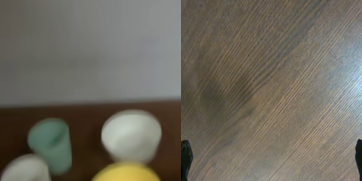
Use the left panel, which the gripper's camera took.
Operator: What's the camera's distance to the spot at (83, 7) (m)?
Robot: Roughly 0.598 m
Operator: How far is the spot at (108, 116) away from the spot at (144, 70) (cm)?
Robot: Roughly 14.4 cm
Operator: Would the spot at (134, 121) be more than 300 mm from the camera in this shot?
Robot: Yes
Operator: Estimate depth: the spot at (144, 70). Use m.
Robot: Roughly 0.655 m
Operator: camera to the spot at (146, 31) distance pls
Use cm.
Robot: Roughly 59.8 cm
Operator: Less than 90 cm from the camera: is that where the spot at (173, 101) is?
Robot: Yes
